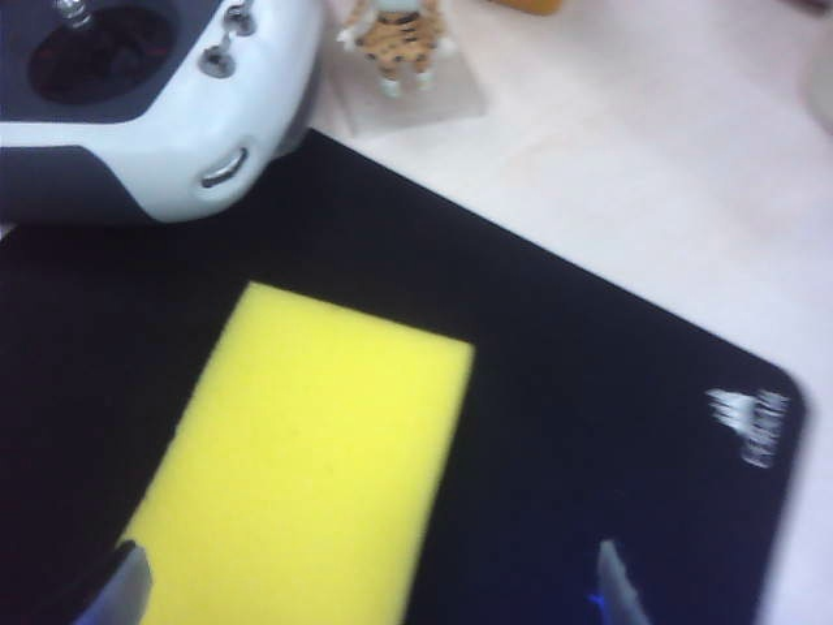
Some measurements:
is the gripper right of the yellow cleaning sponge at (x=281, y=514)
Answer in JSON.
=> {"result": true}
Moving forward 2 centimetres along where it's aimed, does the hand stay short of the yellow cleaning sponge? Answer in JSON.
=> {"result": true}
